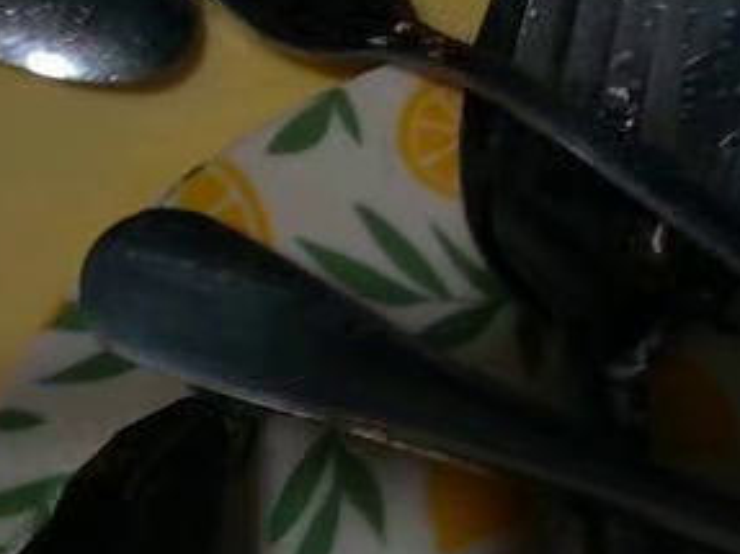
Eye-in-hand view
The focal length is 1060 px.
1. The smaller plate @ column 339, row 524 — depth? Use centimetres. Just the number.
11.1
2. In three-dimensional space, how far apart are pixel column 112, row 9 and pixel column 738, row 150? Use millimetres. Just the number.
84
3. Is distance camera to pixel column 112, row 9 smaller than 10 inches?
yes
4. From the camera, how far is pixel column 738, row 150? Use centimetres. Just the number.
11.5
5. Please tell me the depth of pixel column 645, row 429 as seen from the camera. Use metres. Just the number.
0.113
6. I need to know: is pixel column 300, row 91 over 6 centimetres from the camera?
yes
